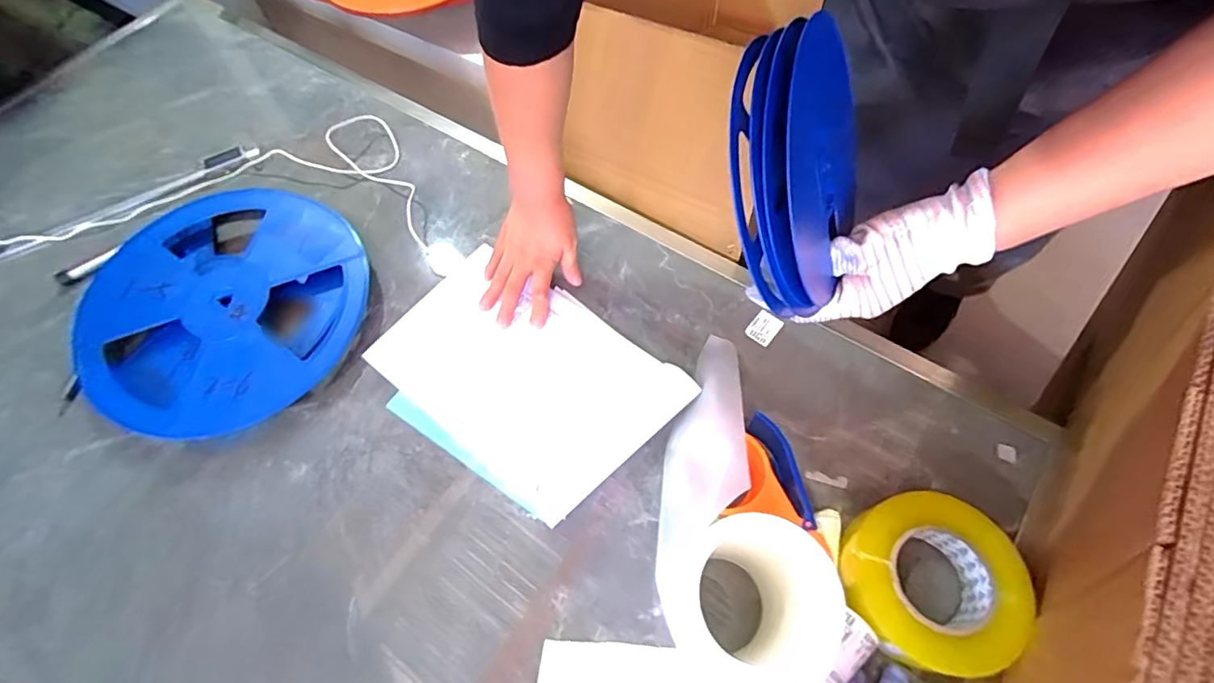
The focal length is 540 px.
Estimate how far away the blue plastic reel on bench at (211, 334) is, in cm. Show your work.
Edges: (74, 314), (366, 314)
True size ≈ 35.0 cm
Size in pixels = 366 - 74 = 292 px
Distance from the camera = focal length * true size / size in pixels = 540 * 35.0 / 292 = 64.7 cm
